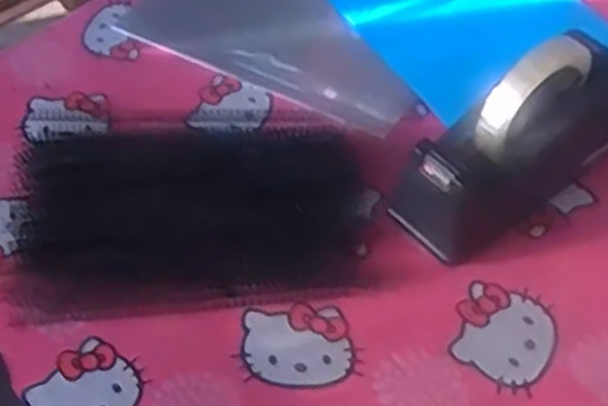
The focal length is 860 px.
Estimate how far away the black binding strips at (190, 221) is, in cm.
70.8
